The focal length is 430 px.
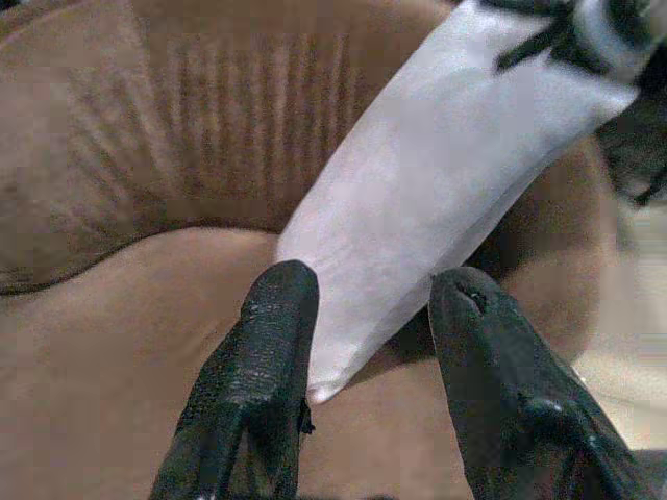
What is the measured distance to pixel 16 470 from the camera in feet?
1.392

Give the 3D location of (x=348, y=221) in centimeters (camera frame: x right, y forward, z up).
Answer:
(1.2, 46.1, 3.1)

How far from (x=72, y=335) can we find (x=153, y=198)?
0.232 meters

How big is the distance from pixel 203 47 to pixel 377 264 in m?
0.396

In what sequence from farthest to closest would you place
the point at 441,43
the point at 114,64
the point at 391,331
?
1. the point at 114,64
2. the point at 391,331
3. the point at 441,43

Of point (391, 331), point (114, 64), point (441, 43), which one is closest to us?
point (441, 43)

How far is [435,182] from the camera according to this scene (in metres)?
0.396

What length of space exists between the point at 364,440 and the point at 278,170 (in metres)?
0.392

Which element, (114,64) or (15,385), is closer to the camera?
(15,385)

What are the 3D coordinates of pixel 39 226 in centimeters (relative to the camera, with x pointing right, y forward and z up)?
(-39.5, 55.6, 3.1)

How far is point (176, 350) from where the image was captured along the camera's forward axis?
20.39 inches

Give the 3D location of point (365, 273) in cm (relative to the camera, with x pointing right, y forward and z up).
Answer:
(2.9, 45.2, -2.5)

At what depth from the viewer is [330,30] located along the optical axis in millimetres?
572

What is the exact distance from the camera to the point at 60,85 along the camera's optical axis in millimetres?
536

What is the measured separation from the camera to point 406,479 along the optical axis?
0.449 metres

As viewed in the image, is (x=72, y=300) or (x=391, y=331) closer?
(x=391, y=331)

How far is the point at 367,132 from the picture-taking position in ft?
1.521

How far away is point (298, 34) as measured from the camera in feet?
1.893

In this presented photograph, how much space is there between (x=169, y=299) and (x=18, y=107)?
296 mm

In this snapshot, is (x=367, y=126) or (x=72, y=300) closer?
(x=367, y=126)

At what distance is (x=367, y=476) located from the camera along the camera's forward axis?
44.2 centimetres

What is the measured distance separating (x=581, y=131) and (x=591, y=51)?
2.24 inches

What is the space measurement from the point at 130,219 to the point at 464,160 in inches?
20.23
